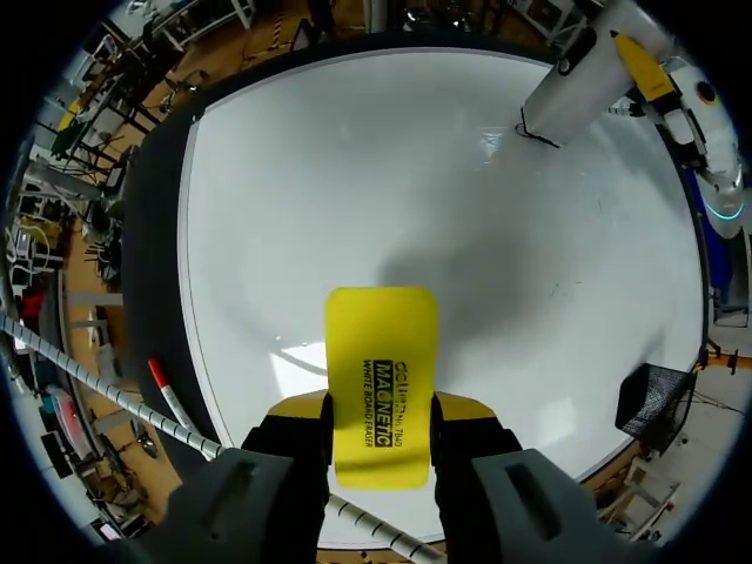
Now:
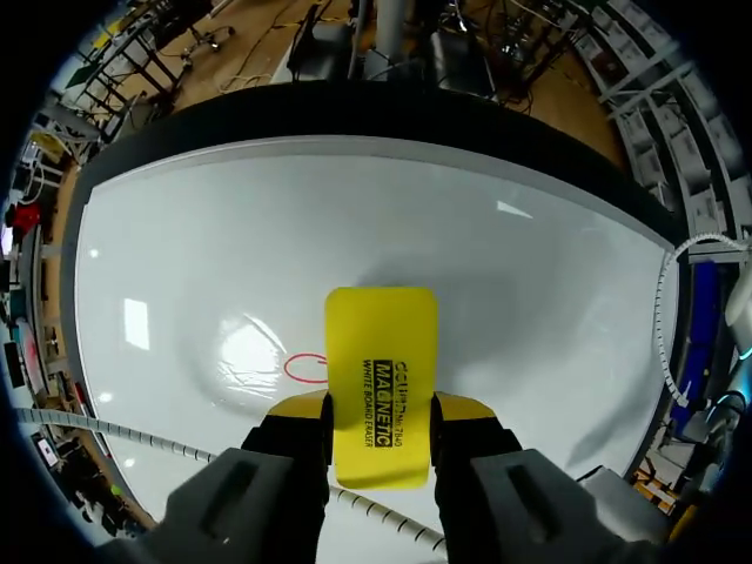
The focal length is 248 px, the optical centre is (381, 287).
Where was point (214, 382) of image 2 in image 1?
[474, 149]
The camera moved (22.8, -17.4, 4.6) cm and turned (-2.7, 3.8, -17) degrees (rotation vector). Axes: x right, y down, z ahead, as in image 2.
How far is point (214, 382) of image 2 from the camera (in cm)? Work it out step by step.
Same point in image 1: (474, 149)
Lens distortion: too large to triangulate
Estimated depth ≈ 14.2 cm
